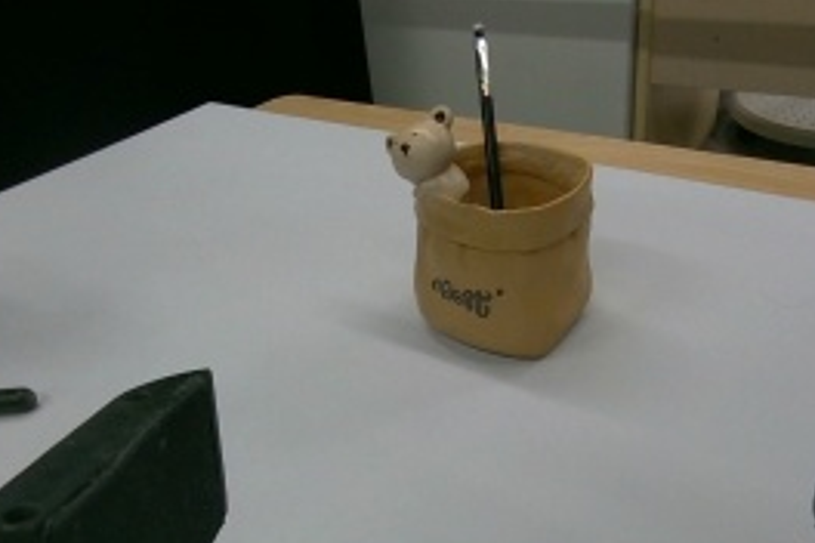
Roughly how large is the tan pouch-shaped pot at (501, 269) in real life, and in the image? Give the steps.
True size ≈ 10.1 cm
Opposite edges: (503, 143), (503, 353)
Apparent size = 353 − 143 = 210 px
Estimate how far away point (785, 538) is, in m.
0.22
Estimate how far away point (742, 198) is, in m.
0.41
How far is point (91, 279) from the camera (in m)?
0.42
